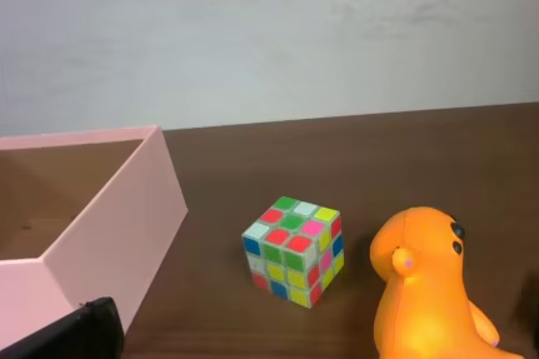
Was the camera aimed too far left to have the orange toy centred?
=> Yes
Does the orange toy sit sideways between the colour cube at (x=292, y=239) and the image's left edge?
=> No
